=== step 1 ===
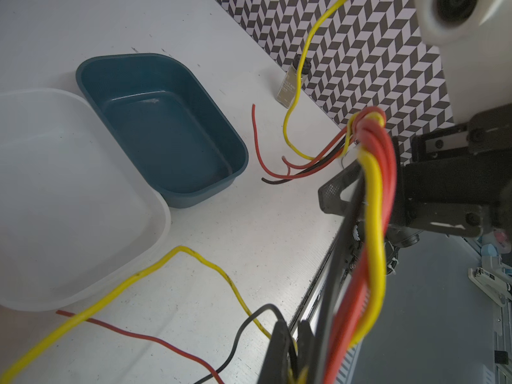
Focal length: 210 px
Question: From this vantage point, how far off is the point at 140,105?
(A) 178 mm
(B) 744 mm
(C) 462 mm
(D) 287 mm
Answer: C

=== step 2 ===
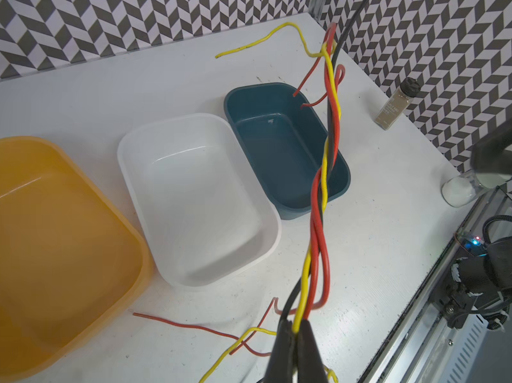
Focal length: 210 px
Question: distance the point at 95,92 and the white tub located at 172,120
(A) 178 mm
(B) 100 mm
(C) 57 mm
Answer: A

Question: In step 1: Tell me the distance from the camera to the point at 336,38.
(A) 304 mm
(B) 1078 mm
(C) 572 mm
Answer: C

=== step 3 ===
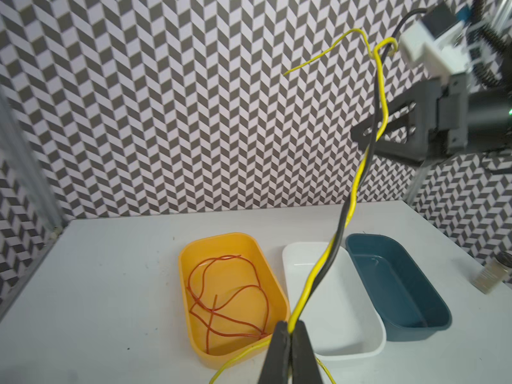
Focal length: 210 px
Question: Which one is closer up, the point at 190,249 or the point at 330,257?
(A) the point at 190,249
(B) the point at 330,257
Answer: B

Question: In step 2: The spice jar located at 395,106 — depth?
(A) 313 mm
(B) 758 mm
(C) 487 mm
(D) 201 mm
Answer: C

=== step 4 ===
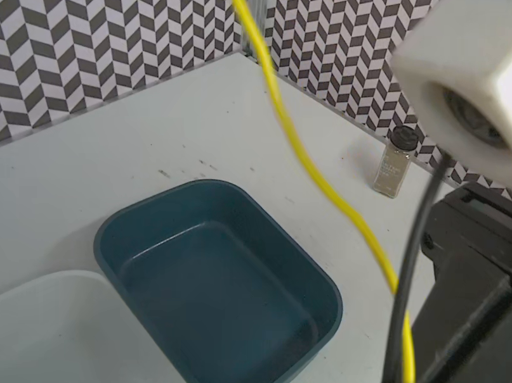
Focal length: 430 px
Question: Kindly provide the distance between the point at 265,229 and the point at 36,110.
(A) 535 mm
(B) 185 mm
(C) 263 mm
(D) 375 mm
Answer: D

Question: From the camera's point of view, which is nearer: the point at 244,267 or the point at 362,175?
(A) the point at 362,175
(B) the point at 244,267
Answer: B

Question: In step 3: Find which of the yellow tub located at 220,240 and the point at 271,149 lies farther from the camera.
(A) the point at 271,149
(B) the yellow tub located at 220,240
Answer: A

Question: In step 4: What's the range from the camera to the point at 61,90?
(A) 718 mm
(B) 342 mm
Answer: A

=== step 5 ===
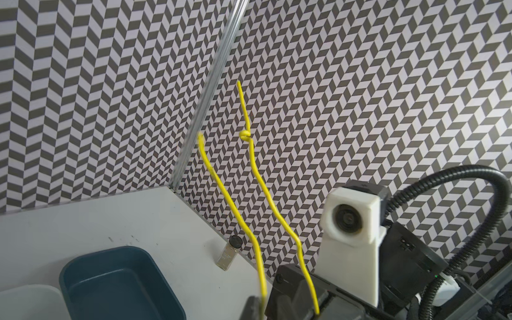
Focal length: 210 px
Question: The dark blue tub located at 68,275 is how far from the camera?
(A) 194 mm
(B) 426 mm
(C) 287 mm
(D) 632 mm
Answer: B

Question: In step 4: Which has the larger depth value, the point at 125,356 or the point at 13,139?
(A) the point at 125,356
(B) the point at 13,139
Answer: B

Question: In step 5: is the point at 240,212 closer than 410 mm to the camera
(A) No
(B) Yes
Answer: A

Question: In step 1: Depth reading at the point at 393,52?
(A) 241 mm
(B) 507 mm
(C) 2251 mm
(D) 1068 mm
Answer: B

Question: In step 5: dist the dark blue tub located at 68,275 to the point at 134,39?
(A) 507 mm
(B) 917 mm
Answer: A

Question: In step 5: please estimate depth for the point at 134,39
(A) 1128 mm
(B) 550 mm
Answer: B

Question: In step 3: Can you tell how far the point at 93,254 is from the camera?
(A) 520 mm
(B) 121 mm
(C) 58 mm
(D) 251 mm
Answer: A

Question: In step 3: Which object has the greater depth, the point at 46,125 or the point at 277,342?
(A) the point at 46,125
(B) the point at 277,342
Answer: A

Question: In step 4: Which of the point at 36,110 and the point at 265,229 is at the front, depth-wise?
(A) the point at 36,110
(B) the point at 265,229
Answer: B

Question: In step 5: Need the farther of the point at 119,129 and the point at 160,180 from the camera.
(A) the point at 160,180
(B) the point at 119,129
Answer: A

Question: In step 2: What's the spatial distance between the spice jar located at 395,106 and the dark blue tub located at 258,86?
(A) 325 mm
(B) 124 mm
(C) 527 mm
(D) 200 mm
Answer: A

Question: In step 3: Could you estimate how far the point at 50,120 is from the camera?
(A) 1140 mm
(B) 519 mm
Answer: B

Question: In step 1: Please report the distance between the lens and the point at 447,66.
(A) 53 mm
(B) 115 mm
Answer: B

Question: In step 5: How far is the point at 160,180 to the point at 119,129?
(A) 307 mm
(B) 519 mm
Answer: A

